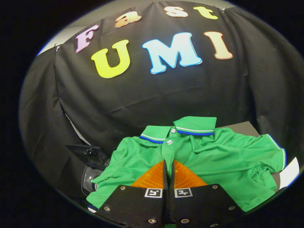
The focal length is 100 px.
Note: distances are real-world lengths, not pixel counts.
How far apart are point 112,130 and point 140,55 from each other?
0.690 meters

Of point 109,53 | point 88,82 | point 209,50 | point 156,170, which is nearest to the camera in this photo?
point 156,170

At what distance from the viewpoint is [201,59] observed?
50.4 centimetres

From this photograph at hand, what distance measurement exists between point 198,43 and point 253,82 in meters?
0.528

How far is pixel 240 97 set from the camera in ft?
1.835

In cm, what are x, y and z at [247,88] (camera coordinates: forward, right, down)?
(50.7, 72.0, -23.8)

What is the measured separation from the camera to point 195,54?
502 millimetres

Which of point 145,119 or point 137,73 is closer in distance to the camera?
point 137,73

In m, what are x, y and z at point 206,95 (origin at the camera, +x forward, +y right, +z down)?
(0.617, 0.366, -0.152)

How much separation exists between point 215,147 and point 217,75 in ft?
2.042

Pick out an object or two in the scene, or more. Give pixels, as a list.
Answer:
- green polo shirt (218,158)
- dark tabletop (244,126)

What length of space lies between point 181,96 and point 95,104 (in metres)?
0.670

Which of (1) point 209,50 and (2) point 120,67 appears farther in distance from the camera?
(2) point 120,67

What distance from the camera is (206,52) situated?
0.474 m

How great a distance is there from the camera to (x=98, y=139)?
839 mm

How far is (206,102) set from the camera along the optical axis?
64.2 cm

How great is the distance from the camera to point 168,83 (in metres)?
0.643

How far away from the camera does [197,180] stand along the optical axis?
77mm
